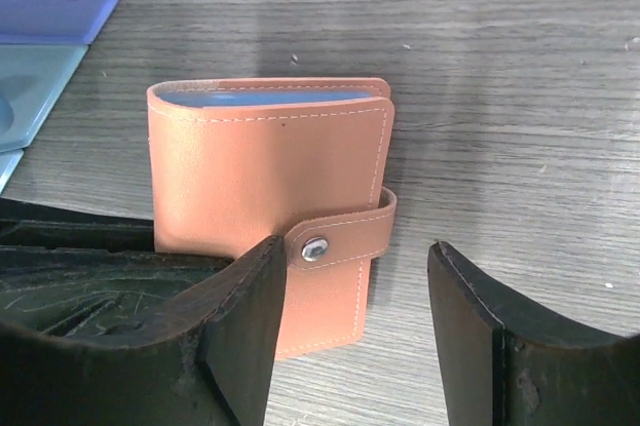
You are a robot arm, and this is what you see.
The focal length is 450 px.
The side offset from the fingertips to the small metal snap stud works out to 1.3 cm left.
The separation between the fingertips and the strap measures 0.6 cm.
